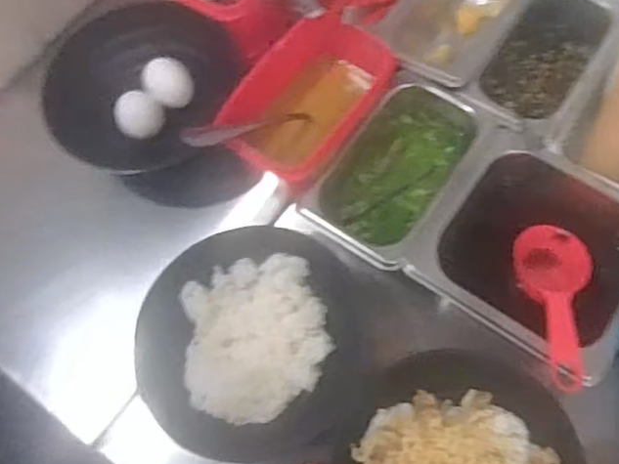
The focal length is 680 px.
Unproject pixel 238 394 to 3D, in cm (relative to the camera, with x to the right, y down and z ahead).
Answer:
(-5.6, 13.0, 55.0)

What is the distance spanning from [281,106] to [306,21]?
81 mm

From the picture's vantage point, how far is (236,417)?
0.55 m

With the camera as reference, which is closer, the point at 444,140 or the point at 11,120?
the point at 444,140

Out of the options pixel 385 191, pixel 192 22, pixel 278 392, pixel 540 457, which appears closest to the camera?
pixel 540 457

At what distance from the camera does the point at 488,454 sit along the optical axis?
48.8 cm

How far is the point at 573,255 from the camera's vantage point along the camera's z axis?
0.57 metres

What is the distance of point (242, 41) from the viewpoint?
2.160ft

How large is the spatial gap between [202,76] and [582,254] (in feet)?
1.39

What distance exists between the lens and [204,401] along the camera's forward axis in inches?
21.78

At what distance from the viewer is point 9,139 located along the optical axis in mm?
767

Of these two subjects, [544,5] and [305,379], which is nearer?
[305,379]

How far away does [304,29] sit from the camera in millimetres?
624

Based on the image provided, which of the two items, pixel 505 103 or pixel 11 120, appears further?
pixel 11 120

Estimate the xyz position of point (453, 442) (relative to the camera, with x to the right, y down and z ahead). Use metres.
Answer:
(0.105, 0.154, 0.488)

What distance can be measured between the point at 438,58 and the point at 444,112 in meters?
0.09

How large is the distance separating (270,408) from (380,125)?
0.27 meters

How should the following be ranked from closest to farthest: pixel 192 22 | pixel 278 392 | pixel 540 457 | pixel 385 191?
pixel 540 457 < pixel 278 392 < pixel 385 191 < pixel 192 22

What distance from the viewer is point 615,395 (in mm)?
564

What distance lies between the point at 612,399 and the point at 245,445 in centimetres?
31.4

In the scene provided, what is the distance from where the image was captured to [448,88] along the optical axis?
61.3cm

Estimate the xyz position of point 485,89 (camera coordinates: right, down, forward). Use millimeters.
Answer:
(170, -138, 638)

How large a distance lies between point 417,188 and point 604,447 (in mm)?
280
